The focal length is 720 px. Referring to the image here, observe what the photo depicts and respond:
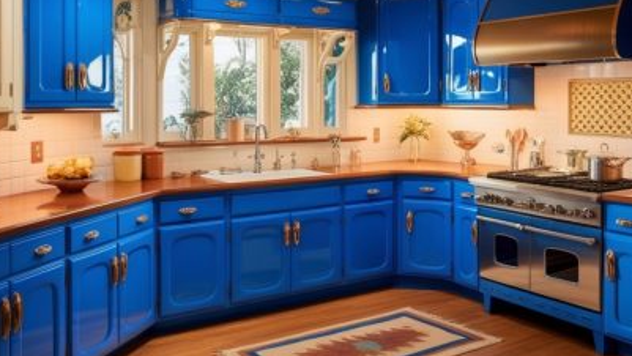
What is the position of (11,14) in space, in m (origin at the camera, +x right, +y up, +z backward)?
(-1.41, 0.76, -3.38)

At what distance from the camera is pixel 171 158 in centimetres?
484

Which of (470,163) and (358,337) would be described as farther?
(470,163)

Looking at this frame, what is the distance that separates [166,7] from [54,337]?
2244 mm

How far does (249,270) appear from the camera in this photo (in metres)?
4.52

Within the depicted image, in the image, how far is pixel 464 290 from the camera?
16.3ft

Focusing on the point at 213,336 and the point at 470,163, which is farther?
the point at 470,163

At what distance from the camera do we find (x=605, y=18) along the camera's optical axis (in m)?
3.79

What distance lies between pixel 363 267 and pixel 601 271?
1700 millimetres

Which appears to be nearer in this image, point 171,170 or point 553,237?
point 553,237

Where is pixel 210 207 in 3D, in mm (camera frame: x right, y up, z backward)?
(-628, -172, -4341)

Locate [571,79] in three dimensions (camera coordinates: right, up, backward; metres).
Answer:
(1.67, 0.64, -4.59)

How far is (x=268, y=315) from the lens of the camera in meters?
4.63

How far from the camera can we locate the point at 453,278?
4.91 meters

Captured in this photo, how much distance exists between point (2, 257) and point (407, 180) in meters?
2.84

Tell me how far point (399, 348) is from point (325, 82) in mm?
2324

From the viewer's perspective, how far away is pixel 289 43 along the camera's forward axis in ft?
17.5

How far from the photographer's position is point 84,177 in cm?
394

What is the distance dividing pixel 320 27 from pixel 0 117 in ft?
7.97

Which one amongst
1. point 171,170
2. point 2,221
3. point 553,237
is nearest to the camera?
point 2,221

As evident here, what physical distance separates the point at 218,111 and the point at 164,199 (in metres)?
1.07

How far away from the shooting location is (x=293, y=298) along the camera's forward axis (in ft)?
15.7

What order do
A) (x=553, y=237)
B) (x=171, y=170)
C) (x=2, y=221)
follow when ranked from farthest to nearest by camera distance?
(x=171, y=170) → (x=553, y=237) → (x=2, y=221)
